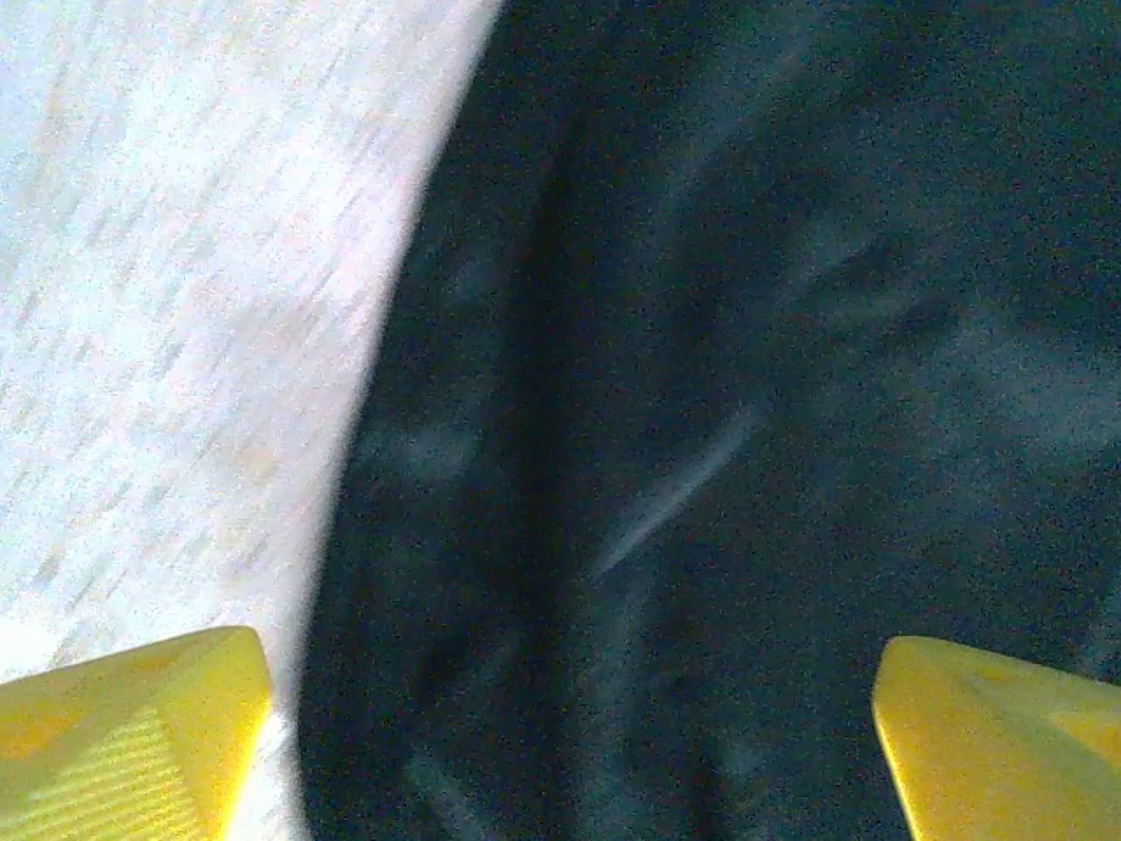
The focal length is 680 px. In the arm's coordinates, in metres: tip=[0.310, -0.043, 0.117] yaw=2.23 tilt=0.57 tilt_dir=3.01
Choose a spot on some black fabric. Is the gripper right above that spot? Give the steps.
Black fabric: at (745, 395)
Spot straight below the gripper: (420, 519)
Offset right in the image ≈ 0.103 m
Offset up in the image ≈ 0.032 m
Image right, in the arm's axes = (cos(yaw), sin(yaw)) = (cos(2.23), sin(2.23)) = (-0.612, 0.790)
Image up, in the arm's axes = (-sin(yaw), cos(yaw)) = (-0.790, -0.612)
Move = offset right × image right + offset up × image up = 0.103 × (-0.612, 0.790) + 0.032 × (-0.790, -0.612) = (-0.088, 0.062) m
Target = tip + move = (0.310, -0.043) + (-0.088, 0.062) = (0.222, 0.019) m
Length of the move = √((-0.088)² + 0.062²) = 0.108 m
Lined up (within 0.02 m)? 0.108 ≥ 0.02, so no
